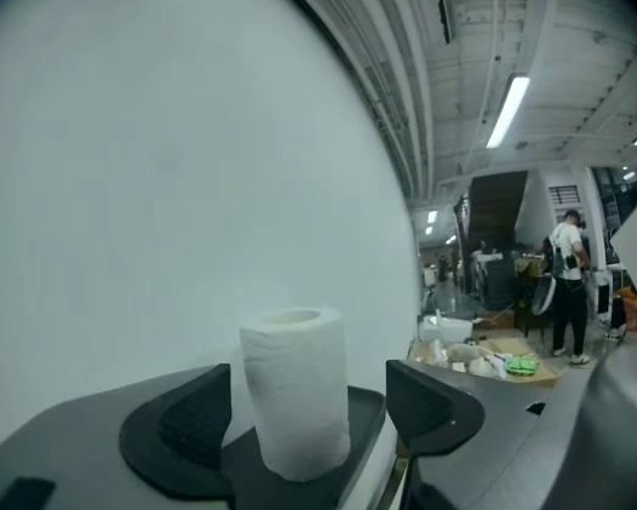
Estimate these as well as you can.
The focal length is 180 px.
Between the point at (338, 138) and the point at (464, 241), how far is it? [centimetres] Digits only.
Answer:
521.4
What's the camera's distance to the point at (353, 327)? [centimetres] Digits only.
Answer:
31.2
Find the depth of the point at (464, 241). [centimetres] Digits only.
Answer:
410.5
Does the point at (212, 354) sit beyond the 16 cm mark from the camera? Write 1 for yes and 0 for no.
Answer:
0
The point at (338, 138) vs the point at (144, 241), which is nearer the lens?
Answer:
point at (144, 241)
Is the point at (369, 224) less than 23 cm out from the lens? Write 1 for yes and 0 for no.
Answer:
0
